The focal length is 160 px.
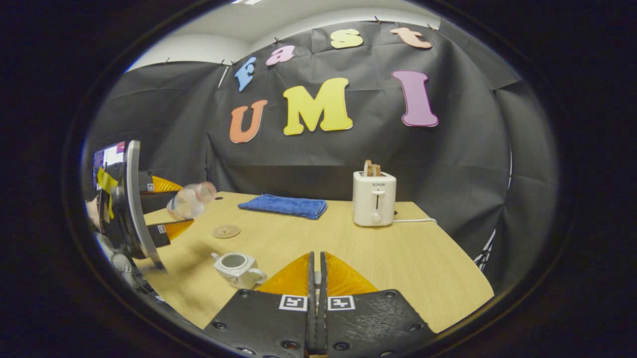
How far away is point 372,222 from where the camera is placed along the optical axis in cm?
43.5

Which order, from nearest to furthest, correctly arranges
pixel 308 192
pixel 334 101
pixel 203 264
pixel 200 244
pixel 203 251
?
pixel 203 264 → pixel 203 251 → pixel 200 244 → pixel 334 101 → pixel 308 192

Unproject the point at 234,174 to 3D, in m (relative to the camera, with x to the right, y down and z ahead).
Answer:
(-0.566, -0.064, 0.939)

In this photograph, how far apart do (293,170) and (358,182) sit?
414 millimetres

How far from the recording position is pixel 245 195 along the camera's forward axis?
87.0cm

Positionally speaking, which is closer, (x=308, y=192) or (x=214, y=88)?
(x=308, y=192)

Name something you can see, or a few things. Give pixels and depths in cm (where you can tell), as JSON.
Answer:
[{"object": "wooden table", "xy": [397, 259], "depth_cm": 27.1}, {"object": "bottle", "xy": [191, 198]}, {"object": "folded blue cloth", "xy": [283, 205], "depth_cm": 61.8}, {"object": "round coaster", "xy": [226, 231], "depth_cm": 40.0}, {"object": "white toaster", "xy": [374, 198], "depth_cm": 42.1}, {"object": "teapot", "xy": [239, 269], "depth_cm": 17.7}]

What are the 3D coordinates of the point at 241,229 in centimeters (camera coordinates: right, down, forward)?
(-24.9, 16.6, 43.6)

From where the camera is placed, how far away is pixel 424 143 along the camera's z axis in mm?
503

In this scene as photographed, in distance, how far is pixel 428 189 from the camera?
54.5 cm

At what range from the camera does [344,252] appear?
32.4cm

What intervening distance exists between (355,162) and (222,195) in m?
0.807

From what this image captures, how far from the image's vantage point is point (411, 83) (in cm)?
43.6

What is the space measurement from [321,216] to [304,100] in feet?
2.116

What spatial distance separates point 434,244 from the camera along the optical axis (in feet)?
0.947

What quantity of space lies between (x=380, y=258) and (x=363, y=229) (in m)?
0.155

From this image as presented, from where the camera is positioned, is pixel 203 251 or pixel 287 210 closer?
pixel 203 251

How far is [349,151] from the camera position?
652mm
